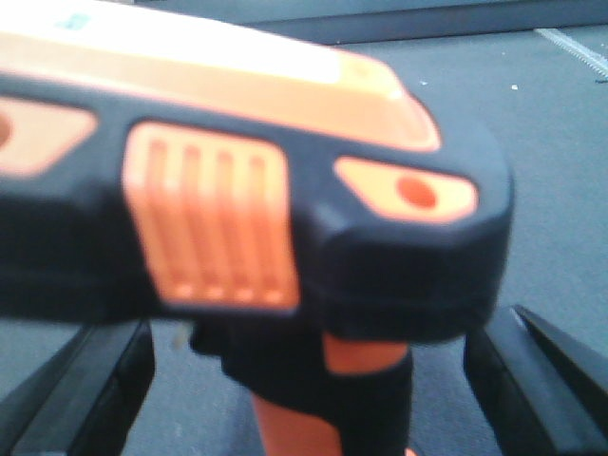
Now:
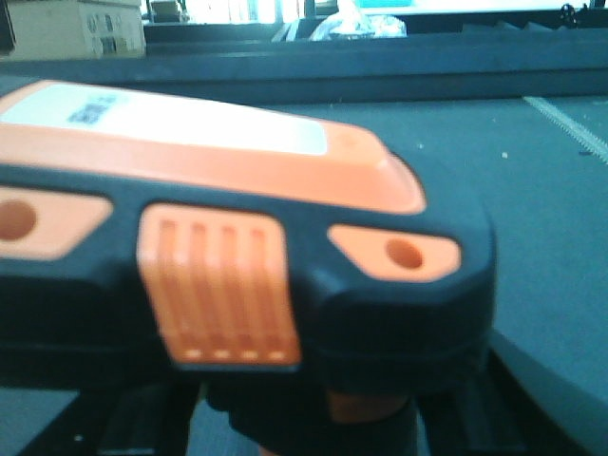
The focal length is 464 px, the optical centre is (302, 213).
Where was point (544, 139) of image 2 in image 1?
[558, 69]
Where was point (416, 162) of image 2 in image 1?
moved
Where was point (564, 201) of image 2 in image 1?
[579, 131]
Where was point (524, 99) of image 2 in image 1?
[537, 31]
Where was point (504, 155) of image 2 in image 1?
[514, 87]
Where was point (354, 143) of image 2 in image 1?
moved
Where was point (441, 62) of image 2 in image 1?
out of view
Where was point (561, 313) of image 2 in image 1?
[575, 245]
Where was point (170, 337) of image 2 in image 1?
moved
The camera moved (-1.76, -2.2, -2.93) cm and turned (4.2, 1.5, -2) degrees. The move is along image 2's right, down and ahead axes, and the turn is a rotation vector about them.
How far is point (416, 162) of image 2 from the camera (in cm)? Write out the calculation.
Same point in image 1: it moved, so can't triangulate
Estimated depth ~ 8.3 cm
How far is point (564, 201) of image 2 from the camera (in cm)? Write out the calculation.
Same point in image 1: (579, 131)
Lens distortion: small
With the camera's turn undone = (579, 131) rotated by (-4.2, -1.5, 2) degrees = (562, 176)
Shift in y = 176 - 201 = -25 px
Pixels from centre = 176 - 213 = -37 px
Depth = (focal length * move down - pixels from centre * move ahead) / shift = (464 * (-2.2) - (-37) * (-2.93)) / (-25) = (-1020.8 - 108.41) / (-25) = -1129.21 / (-25) = 45.2 cm
